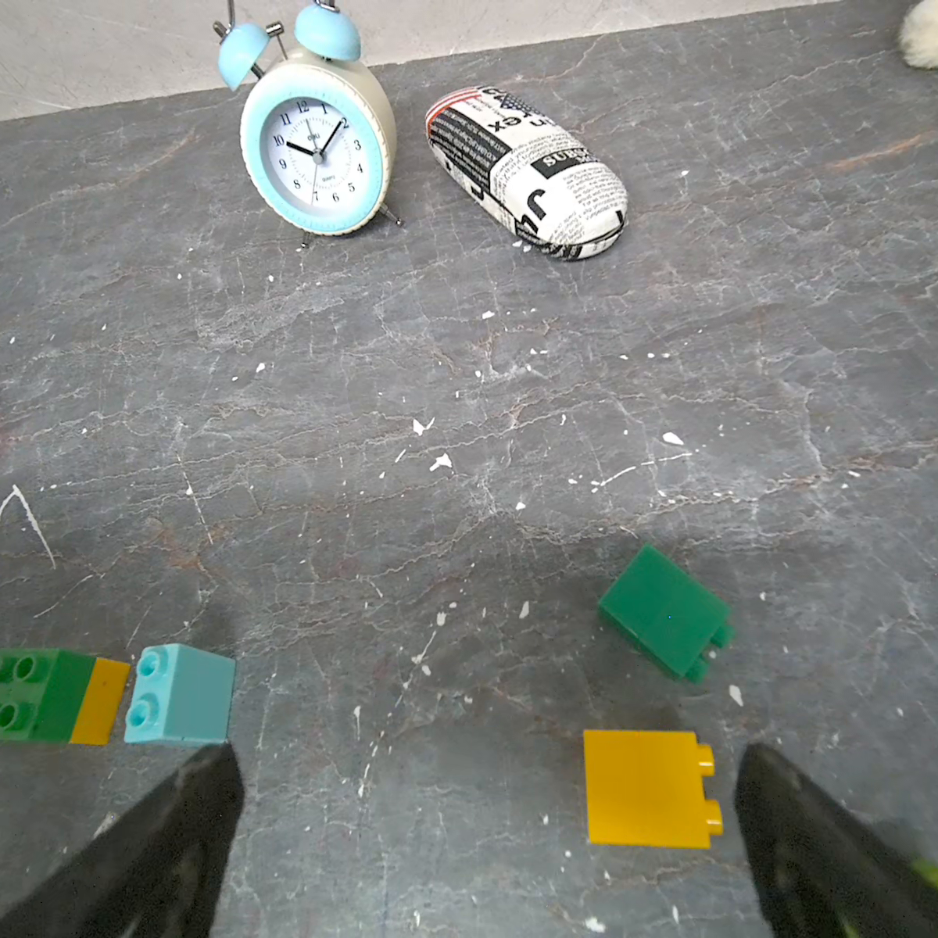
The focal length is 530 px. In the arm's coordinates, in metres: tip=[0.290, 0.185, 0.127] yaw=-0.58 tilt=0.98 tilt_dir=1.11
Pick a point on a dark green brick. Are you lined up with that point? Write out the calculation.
Dark green brick: pixel (660, 608)
Spot straight below the gripper: (548, 779)
Gap right in the picture ≈ 0.045 m
Gap up in the picture ≈ 0.053 m
Picture right, in the arm's axes = (cos(yaw), sin(yaw)) = (cos(-0.58), sin(-0.58)) = (0.836, -0.548)
Picture up, in the arm's axes = (-sin(yaw), cos(yaw)) = (0.548, 0.836)
Move = gap right × picture right + gap up × picture up = 0.045 × (0.836, -0.548) + 0.053 × (0.548, 0.836) = (0.067, 0.020) m
Target = tip + move = (0.290, 0.185) + (0.067, 0.020) = (0.357, 0.205) m
Length of the move = √(0.067² + 0.020²) = 0.070 m
Lined up (within 0.02 m)? 0.070 ≥ 0.02, so no
